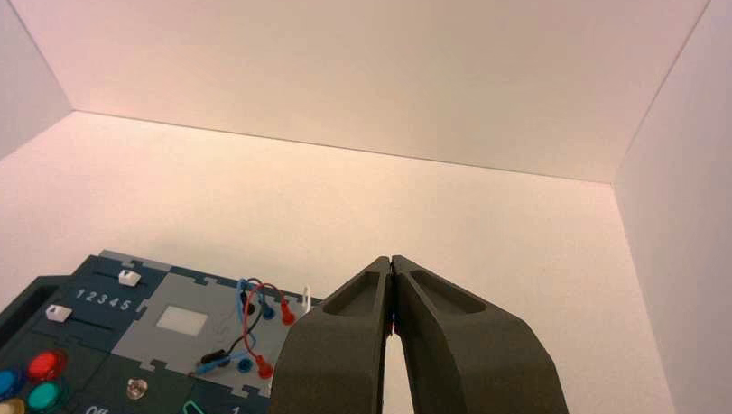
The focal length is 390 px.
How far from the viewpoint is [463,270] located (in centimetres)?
54.1

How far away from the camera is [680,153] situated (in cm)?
47.5

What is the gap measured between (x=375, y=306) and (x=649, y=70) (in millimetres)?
614

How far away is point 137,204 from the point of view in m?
0.65

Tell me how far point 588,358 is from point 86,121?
1.02 meters

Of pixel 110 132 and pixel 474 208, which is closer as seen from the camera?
pixel 474 208

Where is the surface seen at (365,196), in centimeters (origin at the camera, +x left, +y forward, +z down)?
(0.1, 64.7, -1.8)

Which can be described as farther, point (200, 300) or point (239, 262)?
point (239, 262)

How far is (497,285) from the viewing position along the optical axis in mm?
522

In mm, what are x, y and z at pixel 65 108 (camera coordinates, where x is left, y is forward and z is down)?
(661, 842, -217)

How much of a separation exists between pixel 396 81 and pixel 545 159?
28.7 cm

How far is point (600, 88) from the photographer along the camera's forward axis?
55.0 cm

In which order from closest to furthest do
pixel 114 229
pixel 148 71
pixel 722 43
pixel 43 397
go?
pixel 43 397, pixel 722 43, pixel 114 229, pixel 148 71

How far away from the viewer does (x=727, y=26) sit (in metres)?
0.42

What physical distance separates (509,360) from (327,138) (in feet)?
2.27

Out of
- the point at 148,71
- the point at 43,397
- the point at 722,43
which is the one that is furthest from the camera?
the point at 148,71

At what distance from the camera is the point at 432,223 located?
60.3 cm

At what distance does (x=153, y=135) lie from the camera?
78.7 centimetres

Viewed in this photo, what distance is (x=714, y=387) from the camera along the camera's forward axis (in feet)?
1.25

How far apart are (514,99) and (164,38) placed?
61.0 centimetres

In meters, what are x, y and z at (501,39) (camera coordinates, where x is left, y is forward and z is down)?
(-0.193, 0.539, -0.239)

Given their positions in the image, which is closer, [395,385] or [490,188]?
[395,385]

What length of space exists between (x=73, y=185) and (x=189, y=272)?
0.41m
